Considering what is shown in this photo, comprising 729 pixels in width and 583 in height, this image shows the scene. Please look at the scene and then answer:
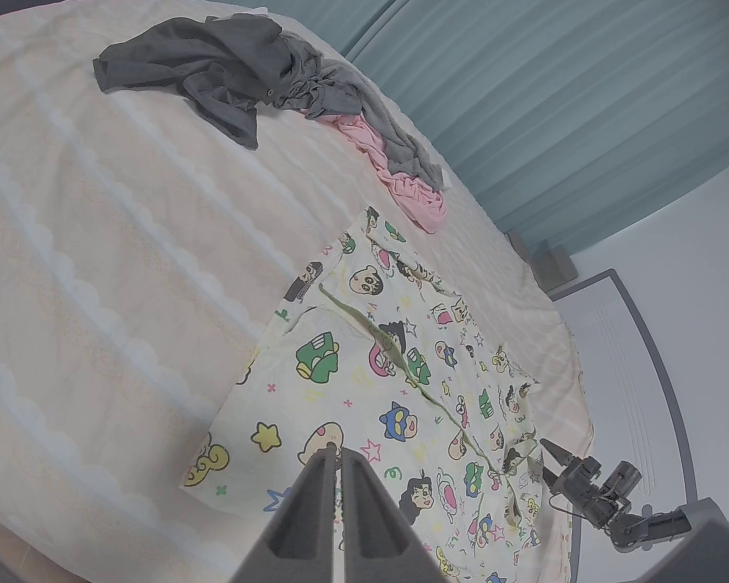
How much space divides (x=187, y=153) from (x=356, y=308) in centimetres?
24.7

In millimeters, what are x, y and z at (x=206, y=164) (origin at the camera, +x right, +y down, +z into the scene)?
(-163, -138, 243)

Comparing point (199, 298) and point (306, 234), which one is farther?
point (306, 234)

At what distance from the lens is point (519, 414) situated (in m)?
0.471

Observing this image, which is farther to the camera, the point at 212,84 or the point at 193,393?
the point at 212,84

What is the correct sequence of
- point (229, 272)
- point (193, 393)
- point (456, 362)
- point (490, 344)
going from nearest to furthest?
point (193, 393) → point (229, 272) → point (456, 362) → point (490, 344)

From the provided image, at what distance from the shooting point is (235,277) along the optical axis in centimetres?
21.5

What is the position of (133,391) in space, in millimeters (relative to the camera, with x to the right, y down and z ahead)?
(-142, 60, 123)

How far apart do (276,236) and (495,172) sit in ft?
4.941

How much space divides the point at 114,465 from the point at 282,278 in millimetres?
202

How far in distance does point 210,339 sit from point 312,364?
0.088 meters

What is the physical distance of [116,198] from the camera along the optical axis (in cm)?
16.1

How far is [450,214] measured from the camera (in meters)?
0.766

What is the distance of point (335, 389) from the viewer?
0.756ft

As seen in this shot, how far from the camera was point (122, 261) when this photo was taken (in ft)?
0.490

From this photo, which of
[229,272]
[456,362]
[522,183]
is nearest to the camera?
[229,272]

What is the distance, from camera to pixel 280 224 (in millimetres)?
279

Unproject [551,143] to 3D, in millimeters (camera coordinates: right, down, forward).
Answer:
(990, -781, 1173)

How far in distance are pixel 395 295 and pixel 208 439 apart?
0.277m

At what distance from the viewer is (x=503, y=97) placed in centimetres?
110.6

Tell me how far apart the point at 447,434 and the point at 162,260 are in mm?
358

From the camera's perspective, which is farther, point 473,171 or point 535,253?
point 535,253

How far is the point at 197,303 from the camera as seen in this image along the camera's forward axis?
0.181m
